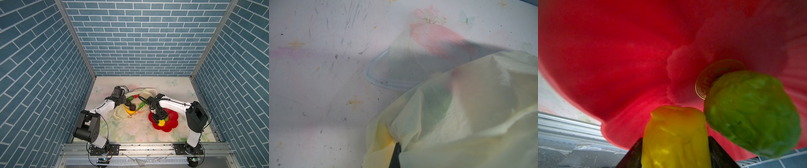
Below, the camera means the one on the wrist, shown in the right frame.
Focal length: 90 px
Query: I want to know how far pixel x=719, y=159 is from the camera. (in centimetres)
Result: 6.8 cm from the camera.
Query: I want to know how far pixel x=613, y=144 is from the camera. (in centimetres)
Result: 10.3 cm from the camera.
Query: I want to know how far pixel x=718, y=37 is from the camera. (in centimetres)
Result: 8.0 cm from the camera.
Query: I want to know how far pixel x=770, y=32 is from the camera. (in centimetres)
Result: 7.7 cm from the camera.
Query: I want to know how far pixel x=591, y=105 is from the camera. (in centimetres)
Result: 6.5 cm from the camera.
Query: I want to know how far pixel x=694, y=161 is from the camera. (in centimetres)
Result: 6.7 cm from the camera.
